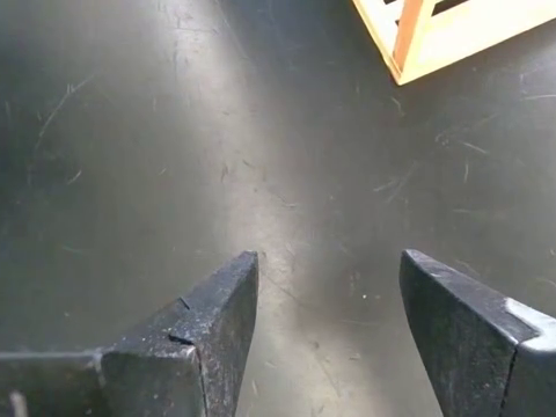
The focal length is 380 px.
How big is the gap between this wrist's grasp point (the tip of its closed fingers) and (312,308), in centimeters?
19.1

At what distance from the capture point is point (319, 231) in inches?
11.80

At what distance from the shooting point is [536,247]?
0.876 feet

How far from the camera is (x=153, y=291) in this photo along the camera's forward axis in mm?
317

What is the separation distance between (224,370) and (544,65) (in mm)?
345

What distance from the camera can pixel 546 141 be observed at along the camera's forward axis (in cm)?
27.9

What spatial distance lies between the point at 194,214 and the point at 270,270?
80 mm

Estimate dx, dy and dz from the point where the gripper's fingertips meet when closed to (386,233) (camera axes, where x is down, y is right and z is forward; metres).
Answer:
(0.001, 0.066, 0.182)

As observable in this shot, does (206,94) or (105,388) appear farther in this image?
(206,94)

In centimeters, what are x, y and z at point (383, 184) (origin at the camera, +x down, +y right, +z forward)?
(-1.9, 8.5, 29.7)

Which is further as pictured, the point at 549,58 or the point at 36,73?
the point at 36,73

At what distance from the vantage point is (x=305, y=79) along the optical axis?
326 mm

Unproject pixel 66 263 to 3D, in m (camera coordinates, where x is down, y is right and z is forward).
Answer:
(0.047, -0.179, 0.335)

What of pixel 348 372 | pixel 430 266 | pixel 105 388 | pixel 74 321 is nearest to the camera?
pixel 105 388

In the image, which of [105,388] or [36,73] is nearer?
[105,388]

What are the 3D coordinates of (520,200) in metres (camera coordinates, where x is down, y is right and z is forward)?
(-0.006, 0.186, 0.275)

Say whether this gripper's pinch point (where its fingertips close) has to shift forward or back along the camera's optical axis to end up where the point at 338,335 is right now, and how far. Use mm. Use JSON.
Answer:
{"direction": "forward", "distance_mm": 175}

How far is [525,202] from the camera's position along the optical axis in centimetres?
27.4

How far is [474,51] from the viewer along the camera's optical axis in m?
0.297

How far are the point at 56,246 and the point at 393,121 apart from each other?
30.6 cm

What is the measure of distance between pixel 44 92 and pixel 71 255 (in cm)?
16.1

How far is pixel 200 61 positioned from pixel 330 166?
155 millimetres

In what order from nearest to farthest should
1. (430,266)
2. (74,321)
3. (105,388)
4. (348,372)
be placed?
(105,388) < (430,266) < (348,372) < (74,321)

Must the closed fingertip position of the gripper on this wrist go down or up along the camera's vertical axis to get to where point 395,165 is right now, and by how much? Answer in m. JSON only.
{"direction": "up", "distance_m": 0.053}

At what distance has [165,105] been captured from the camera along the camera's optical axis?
34.6 cm

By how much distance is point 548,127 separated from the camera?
280 millimetres

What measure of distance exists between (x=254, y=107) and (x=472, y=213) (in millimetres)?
199
